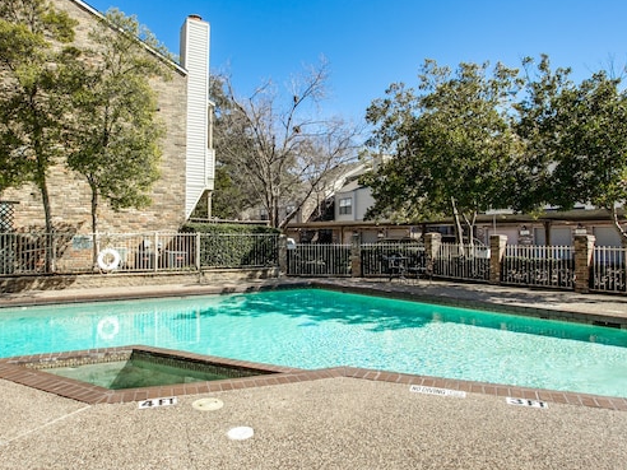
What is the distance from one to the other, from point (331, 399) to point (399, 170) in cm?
1314

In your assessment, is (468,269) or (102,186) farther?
(468,269)

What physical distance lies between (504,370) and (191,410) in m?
4.85

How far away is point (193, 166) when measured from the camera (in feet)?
62.7

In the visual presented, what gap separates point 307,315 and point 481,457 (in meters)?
8.41

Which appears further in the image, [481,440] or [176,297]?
[176,297]

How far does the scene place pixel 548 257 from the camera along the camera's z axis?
44.6 feet

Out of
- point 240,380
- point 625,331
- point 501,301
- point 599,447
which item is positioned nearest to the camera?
point 599,447

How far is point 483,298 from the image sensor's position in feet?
38.3

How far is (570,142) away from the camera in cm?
1127

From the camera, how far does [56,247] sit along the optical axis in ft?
47.0

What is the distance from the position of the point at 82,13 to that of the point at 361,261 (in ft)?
47.4

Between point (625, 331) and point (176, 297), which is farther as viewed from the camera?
point (176, 297)

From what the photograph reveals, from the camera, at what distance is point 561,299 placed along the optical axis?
11493 mm

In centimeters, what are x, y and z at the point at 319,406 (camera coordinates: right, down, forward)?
(5, 156, 406)

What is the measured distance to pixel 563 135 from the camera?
1156 centimetres

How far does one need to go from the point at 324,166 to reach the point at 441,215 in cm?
658

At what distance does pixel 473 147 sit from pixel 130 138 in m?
10.6

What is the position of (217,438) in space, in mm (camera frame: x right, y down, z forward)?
(-724, 1532, 3378)

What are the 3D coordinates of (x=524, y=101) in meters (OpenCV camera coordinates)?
(6.32, -4.02, 13.18)

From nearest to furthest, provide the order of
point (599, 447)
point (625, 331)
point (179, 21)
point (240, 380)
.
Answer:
point (599, 447), point (240, 380), point (625, 331), point (179, 21)

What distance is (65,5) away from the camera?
16415 millimetres

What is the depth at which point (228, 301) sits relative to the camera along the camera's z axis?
13.2 m
